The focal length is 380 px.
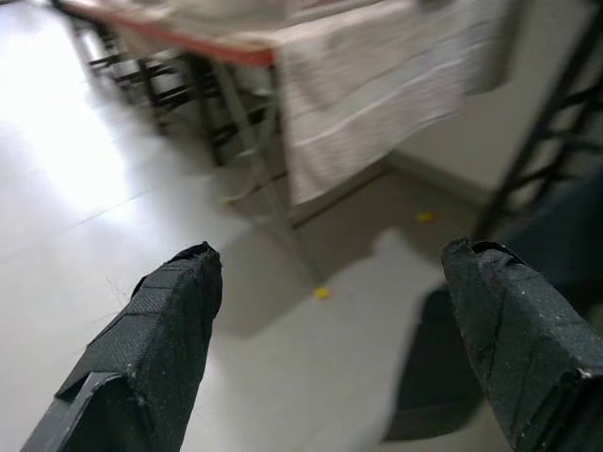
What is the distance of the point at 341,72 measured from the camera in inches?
21.18

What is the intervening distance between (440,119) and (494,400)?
29.91 inches

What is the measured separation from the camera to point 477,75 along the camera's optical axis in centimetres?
77.8

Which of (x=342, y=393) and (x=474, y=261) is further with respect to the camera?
(x=342, y=393)

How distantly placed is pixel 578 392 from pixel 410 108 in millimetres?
682

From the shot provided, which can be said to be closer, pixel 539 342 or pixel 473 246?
pixel 539 342

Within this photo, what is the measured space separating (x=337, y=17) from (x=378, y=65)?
9.4 centimetres

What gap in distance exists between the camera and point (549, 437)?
6.3 centimetres

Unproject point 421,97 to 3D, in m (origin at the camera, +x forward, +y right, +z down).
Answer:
(0.686, 0.216, -0.226)

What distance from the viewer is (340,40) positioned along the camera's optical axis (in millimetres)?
510

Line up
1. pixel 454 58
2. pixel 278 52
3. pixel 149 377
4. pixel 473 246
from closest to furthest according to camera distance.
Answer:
pixel 149 377
pixel 473 246
pixel 278 52
pixel 454 58

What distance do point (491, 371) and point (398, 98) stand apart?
63.0 centimetres

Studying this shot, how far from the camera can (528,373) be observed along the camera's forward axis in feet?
0.220

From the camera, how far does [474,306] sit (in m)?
0.084

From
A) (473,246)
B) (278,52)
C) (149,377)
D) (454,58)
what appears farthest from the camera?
(454,58)

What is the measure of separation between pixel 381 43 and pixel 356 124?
0.123 meters

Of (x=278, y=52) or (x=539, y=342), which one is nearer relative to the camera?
(x=539, y=342)

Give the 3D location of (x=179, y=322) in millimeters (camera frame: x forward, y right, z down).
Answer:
(75, -24, 20)

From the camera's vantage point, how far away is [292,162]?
57.3 centimetres

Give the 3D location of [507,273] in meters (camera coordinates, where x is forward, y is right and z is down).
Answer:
(0.076, 0.041, 0.010)

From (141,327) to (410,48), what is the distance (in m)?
0.646

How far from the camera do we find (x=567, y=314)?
0.065 meters

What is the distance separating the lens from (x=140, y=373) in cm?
6.0
